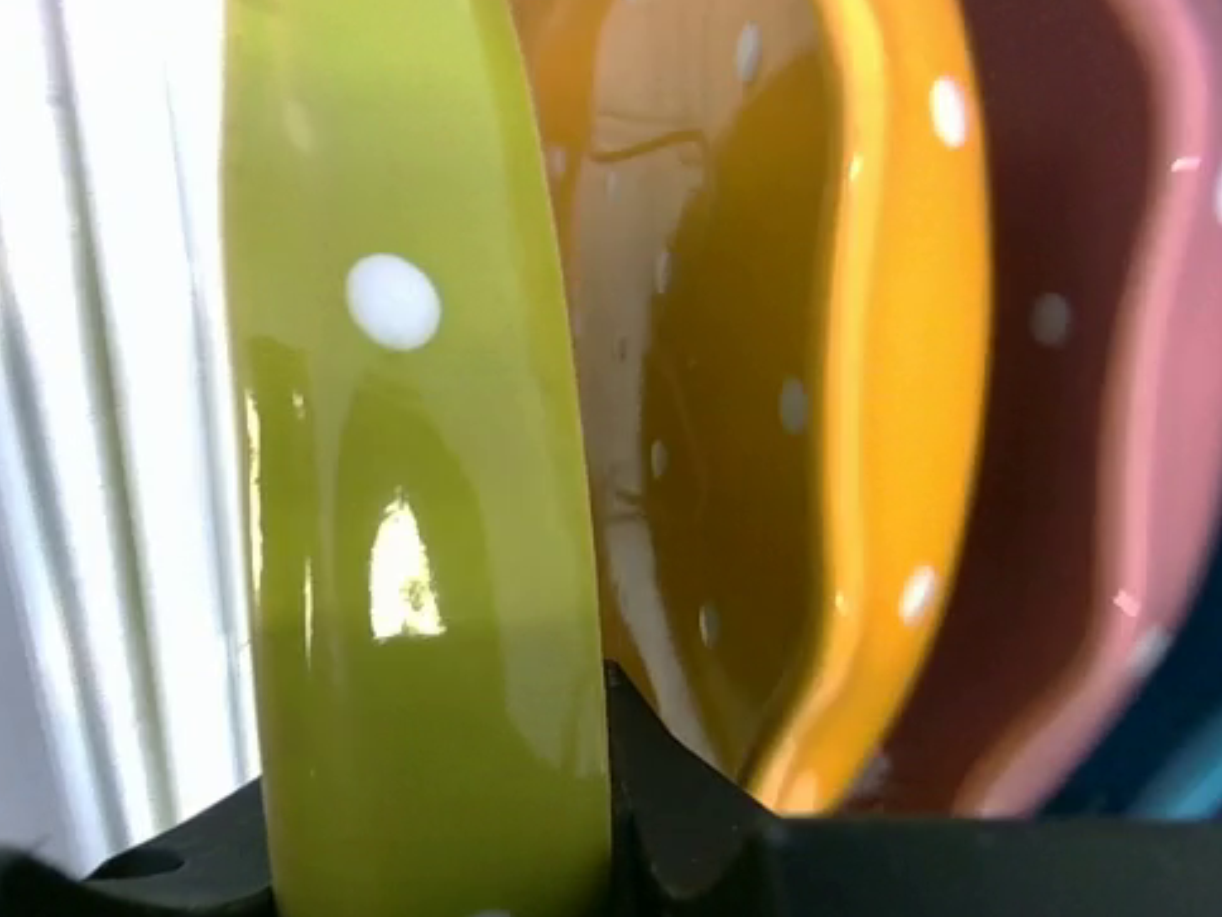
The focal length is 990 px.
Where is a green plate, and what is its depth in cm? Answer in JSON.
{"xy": [400, 455], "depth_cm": 6.5}
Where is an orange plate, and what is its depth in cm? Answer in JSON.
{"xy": [882, 380], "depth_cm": 9.1}
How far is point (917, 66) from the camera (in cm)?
8.7
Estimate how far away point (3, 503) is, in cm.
28.8
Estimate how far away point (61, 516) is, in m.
0.289
